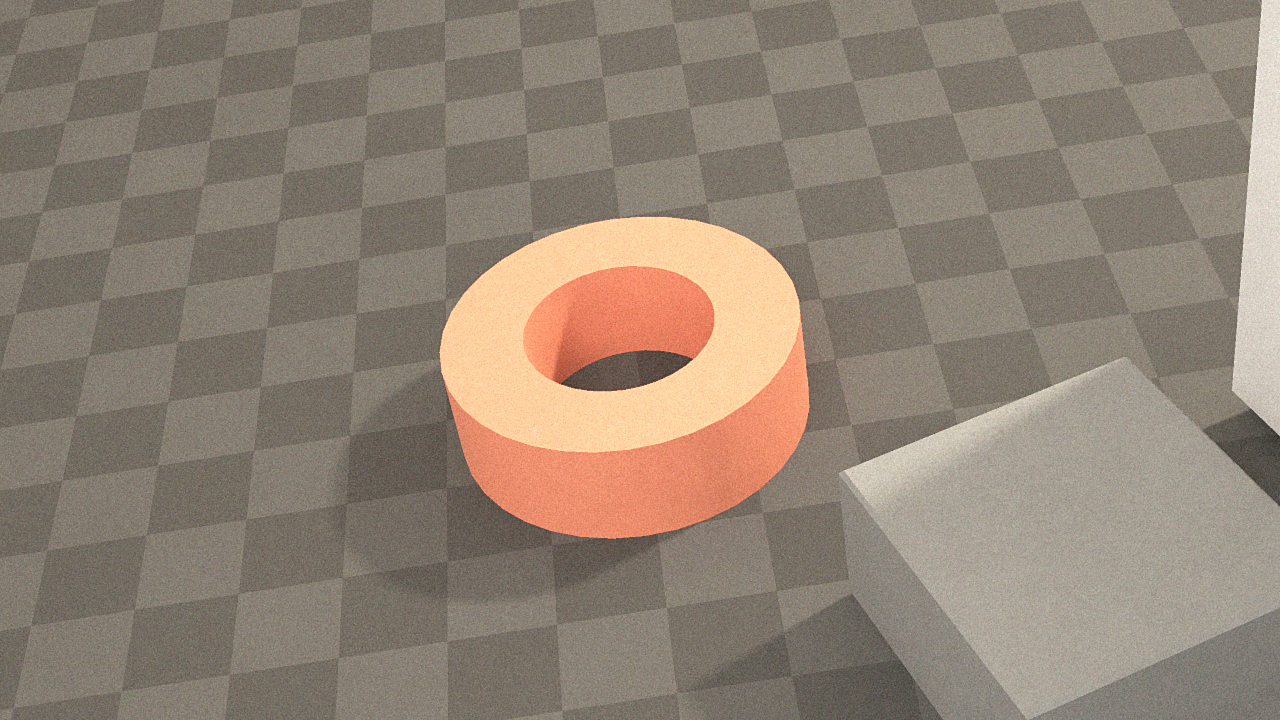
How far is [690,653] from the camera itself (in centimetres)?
29.2

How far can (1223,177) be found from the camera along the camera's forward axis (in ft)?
1.186

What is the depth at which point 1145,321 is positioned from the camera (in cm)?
33.4

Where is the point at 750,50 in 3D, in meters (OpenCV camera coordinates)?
(0.024, -0.066, 0.417)

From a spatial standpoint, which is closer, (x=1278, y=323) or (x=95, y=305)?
(x=1278, y=323)

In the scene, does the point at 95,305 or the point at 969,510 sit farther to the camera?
the point at 95,305

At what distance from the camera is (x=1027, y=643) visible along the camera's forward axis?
251mm

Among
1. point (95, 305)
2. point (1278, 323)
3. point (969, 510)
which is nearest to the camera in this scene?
point (969, 510)

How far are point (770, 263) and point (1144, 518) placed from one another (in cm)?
8.8

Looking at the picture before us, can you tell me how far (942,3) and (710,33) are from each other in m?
0.050

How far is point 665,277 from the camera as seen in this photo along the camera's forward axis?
33.4 centimetres

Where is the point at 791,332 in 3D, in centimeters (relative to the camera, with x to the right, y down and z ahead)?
(2.4, -0.4, 31.5)

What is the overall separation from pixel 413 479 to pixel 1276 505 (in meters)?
0.140

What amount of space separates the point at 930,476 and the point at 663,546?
0.169ft

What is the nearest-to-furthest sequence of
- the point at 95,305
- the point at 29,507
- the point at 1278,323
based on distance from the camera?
the point at 1278,323
the point at 29,507
the point at 95,305

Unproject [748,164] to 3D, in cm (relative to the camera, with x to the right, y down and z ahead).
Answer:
(2.1, -3.8, 38.5)

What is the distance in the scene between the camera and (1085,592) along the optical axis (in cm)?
25.7

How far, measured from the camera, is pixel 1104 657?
0.814ft

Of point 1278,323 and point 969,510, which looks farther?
point 1278,323

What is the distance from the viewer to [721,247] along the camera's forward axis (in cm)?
33.5

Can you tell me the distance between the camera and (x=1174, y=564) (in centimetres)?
25.8

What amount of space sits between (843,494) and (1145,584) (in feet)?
0.151
